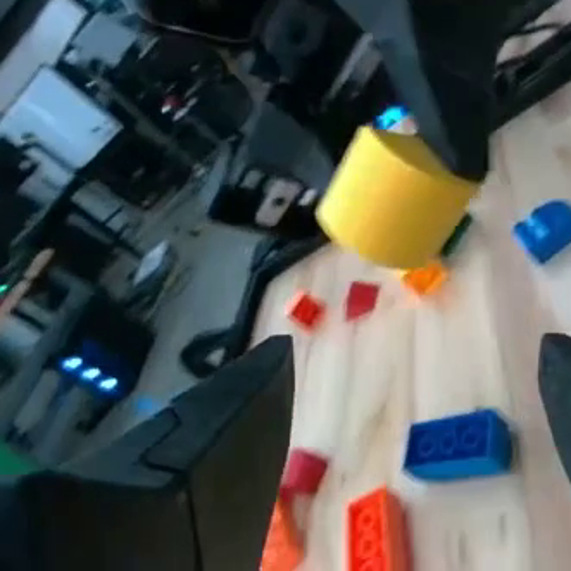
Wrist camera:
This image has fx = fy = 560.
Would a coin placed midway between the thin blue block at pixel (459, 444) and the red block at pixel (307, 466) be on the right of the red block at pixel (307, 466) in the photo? yes
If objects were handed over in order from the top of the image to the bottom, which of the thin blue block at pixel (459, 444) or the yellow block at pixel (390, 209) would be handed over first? the yellow block
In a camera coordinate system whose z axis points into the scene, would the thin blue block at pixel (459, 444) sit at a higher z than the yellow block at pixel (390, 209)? yes
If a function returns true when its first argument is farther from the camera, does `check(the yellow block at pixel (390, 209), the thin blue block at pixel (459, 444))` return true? no
